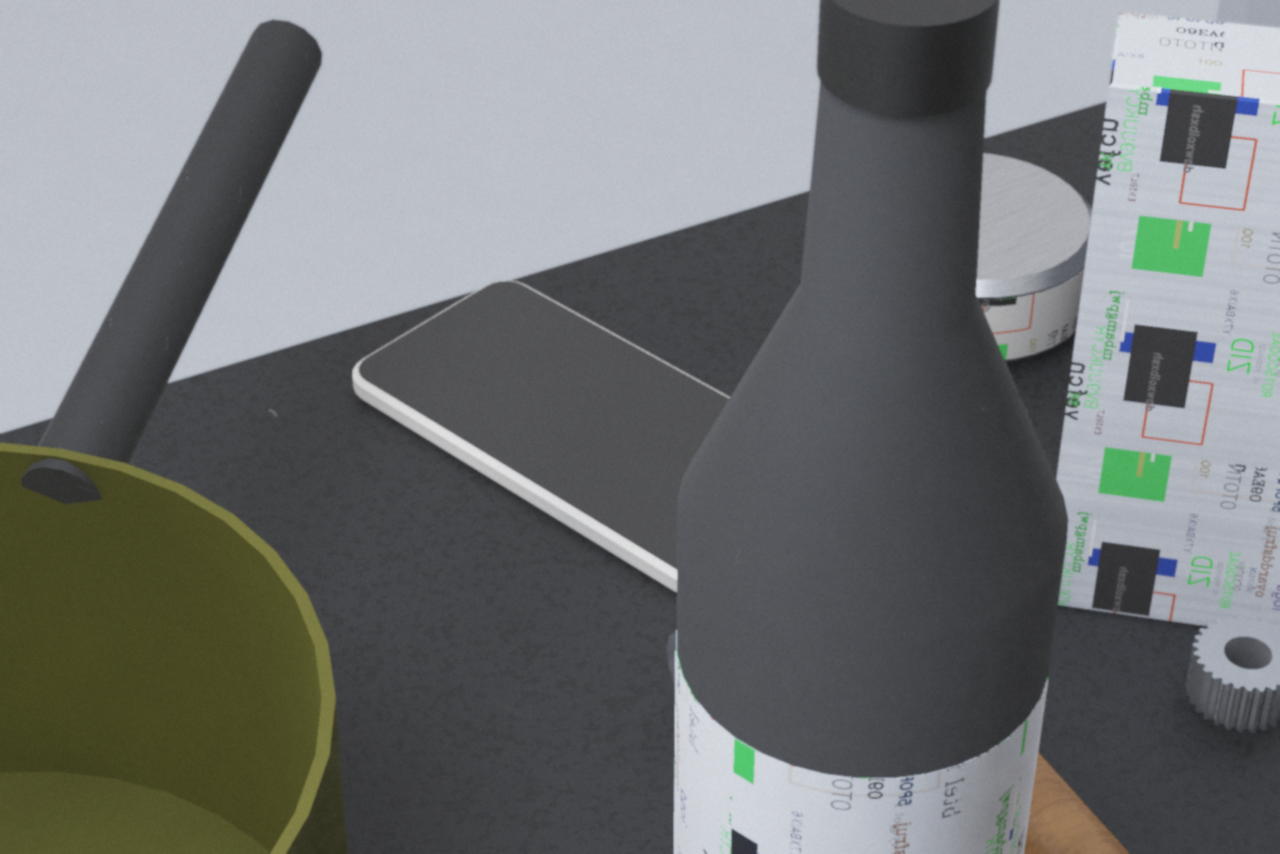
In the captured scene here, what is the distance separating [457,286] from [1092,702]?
145.0 centimetres

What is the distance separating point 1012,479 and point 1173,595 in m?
0.282

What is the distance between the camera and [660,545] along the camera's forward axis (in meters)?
0.744

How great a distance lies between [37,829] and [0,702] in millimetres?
35

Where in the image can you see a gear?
[1236,673]

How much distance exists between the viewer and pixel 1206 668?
2.266ft

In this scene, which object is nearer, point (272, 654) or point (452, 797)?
point (272, 654)

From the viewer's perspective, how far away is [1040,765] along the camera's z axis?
65.1 cm

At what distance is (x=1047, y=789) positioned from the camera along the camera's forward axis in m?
0.643

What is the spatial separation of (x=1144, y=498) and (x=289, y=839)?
0.295m

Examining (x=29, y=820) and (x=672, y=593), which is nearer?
(x=29, y=820)

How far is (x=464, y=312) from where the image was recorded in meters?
0.837

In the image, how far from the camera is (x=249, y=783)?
25.39 inches

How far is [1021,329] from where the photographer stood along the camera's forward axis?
0.814 metres

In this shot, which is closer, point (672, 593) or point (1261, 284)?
point (1261, 284)

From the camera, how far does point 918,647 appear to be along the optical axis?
45.5 cm

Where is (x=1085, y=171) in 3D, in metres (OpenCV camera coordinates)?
(0.165, -0.095, 0.919)

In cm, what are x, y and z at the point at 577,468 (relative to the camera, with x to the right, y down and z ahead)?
(-1.9, 1.3, 77.2)
